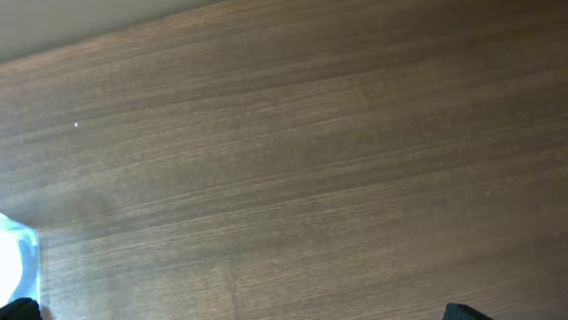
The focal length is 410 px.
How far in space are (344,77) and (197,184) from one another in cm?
18.7

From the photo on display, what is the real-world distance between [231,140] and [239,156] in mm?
20

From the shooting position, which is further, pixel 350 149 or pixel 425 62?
pixel 425 62

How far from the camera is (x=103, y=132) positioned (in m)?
0.416

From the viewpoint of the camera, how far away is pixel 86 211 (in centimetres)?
38.8

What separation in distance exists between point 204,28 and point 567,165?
38.4cm

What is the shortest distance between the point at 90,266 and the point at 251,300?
0.158 metres

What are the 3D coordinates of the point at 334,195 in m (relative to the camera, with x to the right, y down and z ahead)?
(0.046, 0.034, 0.392)

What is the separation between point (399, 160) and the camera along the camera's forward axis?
403 mm

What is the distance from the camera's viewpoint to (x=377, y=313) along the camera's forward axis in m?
0.357

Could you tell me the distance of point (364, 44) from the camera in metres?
0.446

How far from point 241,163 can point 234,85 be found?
0.088 m

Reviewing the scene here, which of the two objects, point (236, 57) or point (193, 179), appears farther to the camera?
point (236, 57)

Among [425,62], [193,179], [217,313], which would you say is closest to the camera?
[217,313]

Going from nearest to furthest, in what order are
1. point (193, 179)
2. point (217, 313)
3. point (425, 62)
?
point (217, 313), point (193, 179), point (425, 62)

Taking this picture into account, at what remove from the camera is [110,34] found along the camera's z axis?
456 millimetres

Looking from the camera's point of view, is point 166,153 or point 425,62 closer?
point 166,153

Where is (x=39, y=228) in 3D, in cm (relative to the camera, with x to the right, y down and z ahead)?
(-24.4, 6.9, 38.2)

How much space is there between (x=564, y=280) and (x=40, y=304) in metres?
0.466

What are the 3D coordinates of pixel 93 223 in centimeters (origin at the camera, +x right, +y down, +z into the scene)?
(-18.8, 6.3, 38.4)

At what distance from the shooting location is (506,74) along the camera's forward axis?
0.432m

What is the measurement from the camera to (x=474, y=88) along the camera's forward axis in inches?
16.81

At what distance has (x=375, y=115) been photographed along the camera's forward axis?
1.375ft
